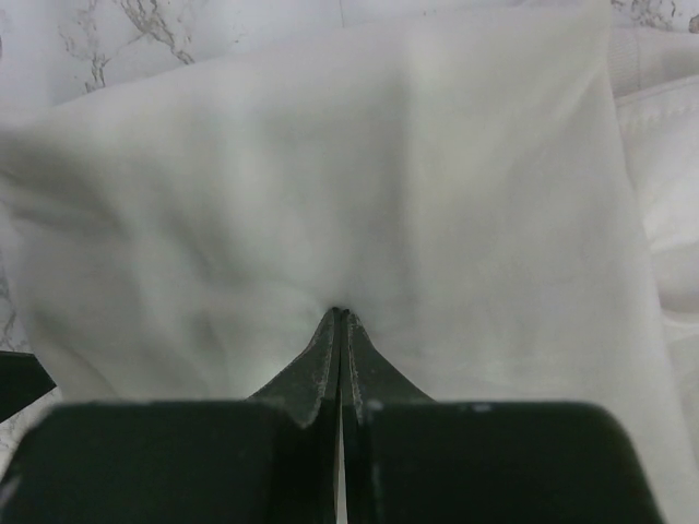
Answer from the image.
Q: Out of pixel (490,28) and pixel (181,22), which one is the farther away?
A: pixel (181,22)
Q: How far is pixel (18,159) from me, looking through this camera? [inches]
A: 5.4 inches
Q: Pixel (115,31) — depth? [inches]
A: 6.2 inches
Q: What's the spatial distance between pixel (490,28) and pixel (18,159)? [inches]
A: 6.1 inches
